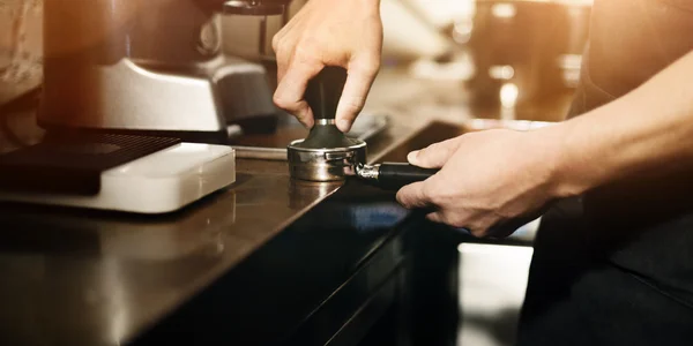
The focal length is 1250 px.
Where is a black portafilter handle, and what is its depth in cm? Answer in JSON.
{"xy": [401, 174], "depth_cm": 109.8}
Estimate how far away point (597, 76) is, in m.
1.197
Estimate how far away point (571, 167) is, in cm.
101.1
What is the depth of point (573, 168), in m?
1.011
